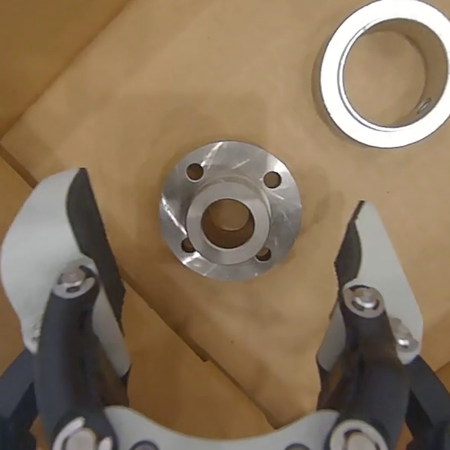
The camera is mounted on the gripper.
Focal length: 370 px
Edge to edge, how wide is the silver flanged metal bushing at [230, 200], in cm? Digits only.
5.4

